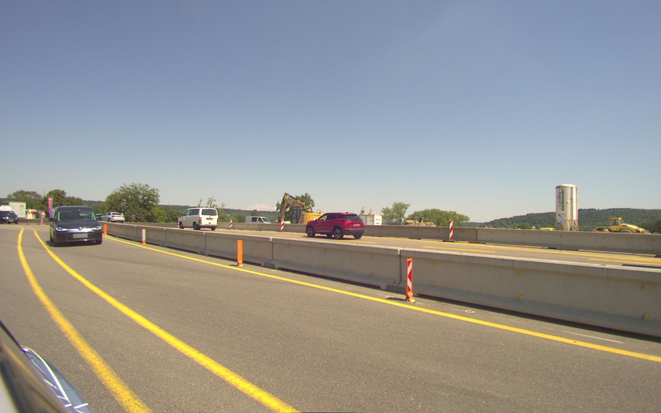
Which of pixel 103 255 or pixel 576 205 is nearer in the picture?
pixel 103 255

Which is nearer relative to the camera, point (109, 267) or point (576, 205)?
point (109, 267)

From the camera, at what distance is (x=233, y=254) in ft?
34.6

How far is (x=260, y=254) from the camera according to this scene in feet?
31.4

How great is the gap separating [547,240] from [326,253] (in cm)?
1252

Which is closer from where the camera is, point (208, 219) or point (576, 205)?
point (208, 219)

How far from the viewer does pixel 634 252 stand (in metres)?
13.0

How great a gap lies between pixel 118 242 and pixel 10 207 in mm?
60922

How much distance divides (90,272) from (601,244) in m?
17.8

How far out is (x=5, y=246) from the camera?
16316mm

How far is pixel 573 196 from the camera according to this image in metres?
50.5

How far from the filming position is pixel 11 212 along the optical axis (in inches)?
2359

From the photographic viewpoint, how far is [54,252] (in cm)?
1320

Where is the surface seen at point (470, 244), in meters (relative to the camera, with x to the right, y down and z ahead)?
(7.36, 1.95, 17.46)

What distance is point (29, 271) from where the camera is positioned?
8.95 metres

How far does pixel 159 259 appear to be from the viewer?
35.9 feet

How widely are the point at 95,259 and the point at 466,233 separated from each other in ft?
54.5

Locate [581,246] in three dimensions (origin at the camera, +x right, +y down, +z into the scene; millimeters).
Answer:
(10699, 1692, 14319)

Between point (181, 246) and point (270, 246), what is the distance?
593cm

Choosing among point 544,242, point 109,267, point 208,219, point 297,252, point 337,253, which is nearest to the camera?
point 337,253

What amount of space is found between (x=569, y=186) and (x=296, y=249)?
56.2m

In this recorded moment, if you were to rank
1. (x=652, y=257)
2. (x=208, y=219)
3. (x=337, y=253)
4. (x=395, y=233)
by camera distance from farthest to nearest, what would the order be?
(x=208, y=219), (x=395, y=233), (x=652, y=257), (x=337, y=253)

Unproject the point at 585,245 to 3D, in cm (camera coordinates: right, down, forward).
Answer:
(1078, 164, 1425)
